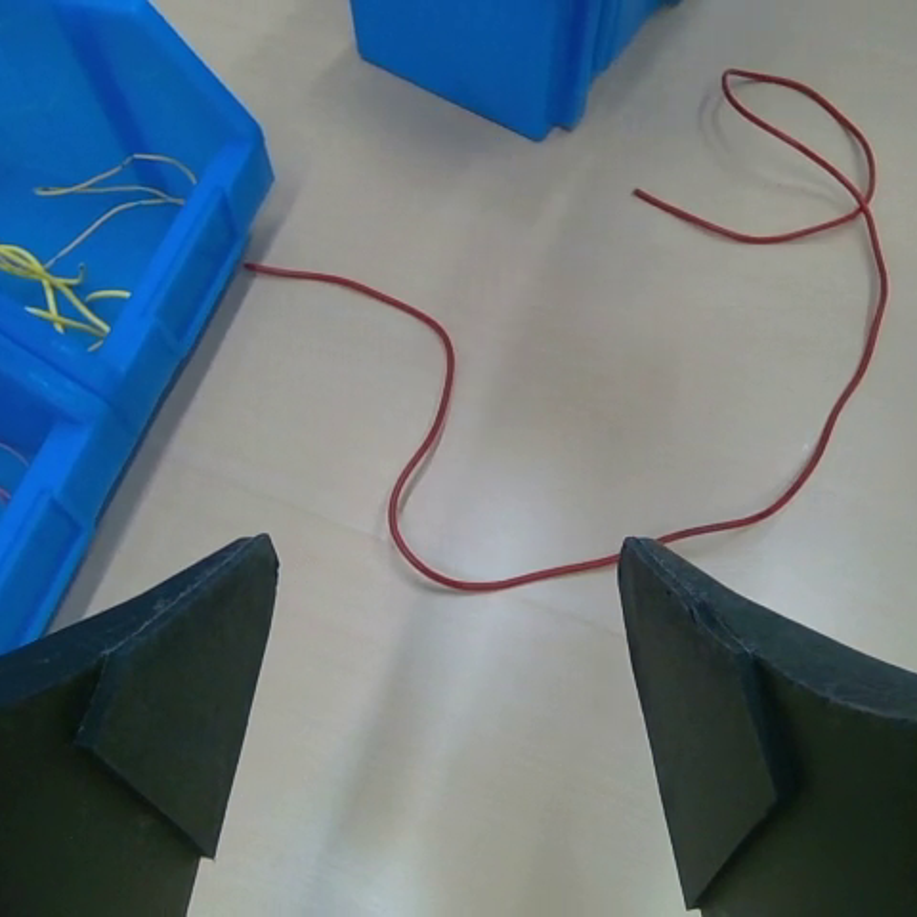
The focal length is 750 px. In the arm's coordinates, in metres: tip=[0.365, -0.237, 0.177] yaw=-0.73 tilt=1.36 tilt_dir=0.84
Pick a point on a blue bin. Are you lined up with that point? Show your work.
Blue bin: pixel (46, 90)
Where the gripper would land if it went straight down: (468, 695)
Offset right in the image: about -0.192 m
Offset up in the image: about 0.260 m
Image right, in the arm's axes = (cos(yaw), sin(yaw)) = (cos(-0.73), sin(-0.73)) = (0.745, -0.667)
Image up, in the arm's axes = (-sin(yaw), cos(yaw)) = (0.667, 0.745)
Move = offset right * image right + offset up * image up = -0.192 * (0.745, -0.667) + 0.260 * (0.667, 0.745) = (0.030, 0.322) m
Target = tip + move = (0.365, -0.237) + (0.030, 0.322) = (0.395, 0.085) m
Length of the move = sqrt(0.030^2 + 0.322^2) = 0.323 m
Lined up (within 0.02 m)? 0.323 >= 0.02, so no
